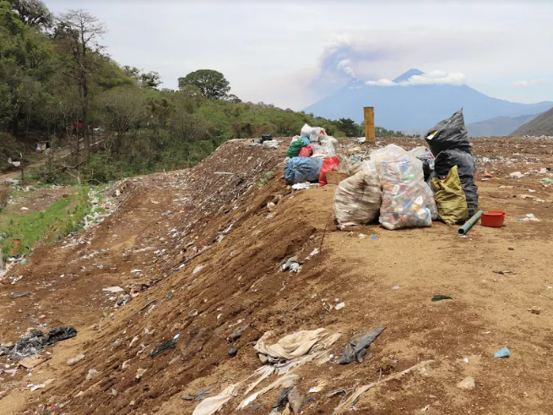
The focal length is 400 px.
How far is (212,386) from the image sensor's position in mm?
2624

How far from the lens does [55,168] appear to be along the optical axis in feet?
55.8

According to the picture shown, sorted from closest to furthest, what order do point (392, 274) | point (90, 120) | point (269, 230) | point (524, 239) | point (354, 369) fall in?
point (354, 369), point (392, 274), point (524, 239), point (269, 230), point (90, 120)

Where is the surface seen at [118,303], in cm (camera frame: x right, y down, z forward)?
(-237, 143, 611)

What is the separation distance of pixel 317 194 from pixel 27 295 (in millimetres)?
4932

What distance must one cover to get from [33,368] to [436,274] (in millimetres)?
4548

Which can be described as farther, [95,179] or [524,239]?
[95,179]

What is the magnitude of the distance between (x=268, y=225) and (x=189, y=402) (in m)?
2.81

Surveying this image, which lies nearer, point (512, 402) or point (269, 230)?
point (512, 402)

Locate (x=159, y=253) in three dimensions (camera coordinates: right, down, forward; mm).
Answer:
(-2318, 918, 8024)

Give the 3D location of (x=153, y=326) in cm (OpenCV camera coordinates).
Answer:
(-128, 123, 421)

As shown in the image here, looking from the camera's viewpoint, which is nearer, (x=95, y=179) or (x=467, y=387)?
(x=467, y=387)

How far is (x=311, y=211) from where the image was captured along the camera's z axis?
15.8 feet

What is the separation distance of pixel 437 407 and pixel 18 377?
15.3 ft

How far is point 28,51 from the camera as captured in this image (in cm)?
2170

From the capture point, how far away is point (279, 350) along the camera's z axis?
2602 millimetres

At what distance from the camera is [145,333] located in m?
4.16

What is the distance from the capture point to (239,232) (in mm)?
5802

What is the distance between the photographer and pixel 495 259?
10.5 feet

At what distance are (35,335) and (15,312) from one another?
38.6 inches

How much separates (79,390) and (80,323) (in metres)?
2.20

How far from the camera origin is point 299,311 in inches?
118

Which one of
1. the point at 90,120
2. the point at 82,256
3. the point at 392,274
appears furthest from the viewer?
the point at 90,120
